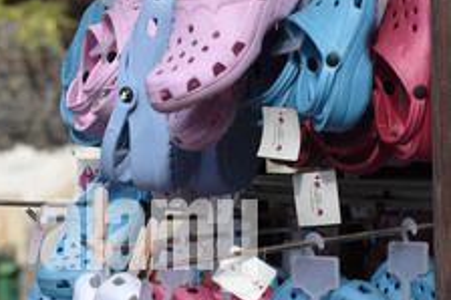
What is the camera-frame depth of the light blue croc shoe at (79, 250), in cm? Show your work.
Edge pixels: (124, 185), (66, 299)
Real size parallel to the image plane ~ 17.6 cm
Size in pixels = sqrt((124 - 66)**2 + (299 - 185)**2) = 128 px
Focal length ~ 1560 px
Distance = focal length * real size / size in pixels = 1560 * 17.6 / 128 = 214.5 cm
